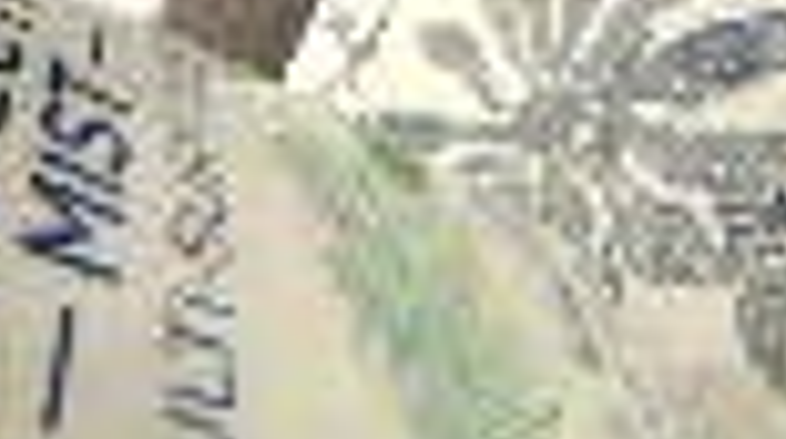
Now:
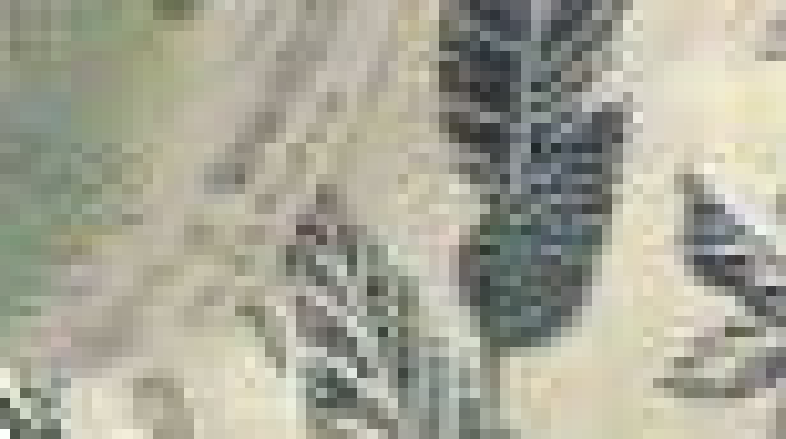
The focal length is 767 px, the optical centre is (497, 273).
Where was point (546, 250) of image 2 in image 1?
out of view
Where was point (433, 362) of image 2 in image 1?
out of view
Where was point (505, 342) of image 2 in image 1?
out of view
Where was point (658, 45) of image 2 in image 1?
out of view
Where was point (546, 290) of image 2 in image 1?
out of view
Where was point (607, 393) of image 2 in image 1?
out of view
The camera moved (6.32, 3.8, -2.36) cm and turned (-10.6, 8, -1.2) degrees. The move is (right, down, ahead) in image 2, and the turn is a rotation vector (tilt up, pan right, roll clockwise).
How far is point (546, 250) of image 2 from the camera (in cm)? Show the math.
Same point in image 1: out of view, so can't triangulate
Depth ≈ 10.8 cm
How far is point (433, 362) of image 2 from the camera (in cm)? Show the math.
Same point in image 1: out of view, so can't triangulate
Depth ≈ 11.2 cm
